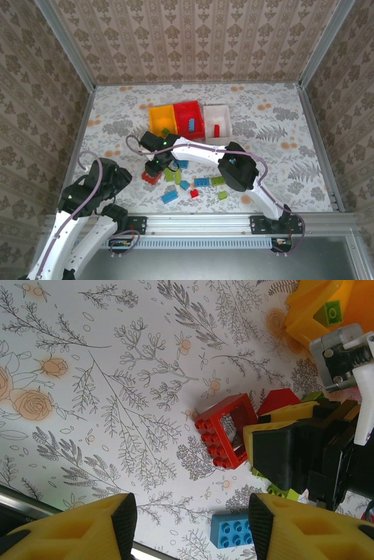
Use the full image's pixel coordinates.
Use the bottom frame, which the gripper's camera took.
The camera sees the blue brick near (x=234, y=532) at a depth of 26.4 centimetres.
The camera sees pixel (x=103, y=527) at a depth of 6.4 centimetres.
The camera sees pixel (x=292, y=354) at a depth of 31.7 centimetres.
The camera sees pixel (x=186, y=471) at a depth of 26.1 centimetres.
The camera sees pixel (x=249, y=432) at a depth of 20.4 centimetres.
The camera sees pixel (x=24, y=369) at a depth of 20.0 centimetres.
